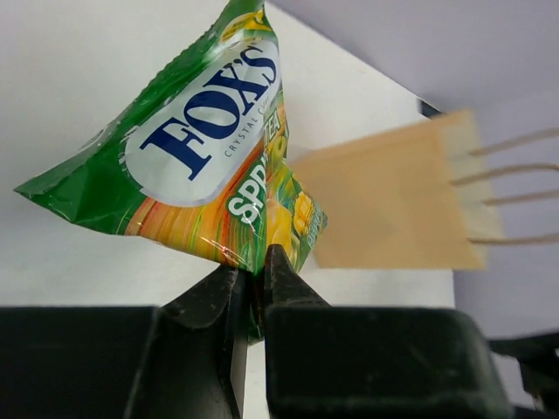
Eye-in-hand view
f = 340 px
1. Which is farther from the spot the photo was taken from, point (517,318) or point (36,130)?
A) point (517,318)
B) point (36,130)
A)
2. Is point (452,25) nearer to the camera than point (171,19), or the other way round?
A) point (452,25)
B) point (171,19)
B)
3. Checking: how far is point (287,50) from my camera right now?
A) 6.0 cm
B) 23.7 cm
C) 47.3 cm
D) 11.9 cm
C)
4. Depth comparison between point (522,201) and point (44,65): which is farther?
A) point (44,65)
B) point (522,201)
B)
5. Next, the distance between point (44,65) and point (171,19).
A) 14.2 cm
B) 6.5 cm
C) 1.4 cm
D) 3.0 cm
A)
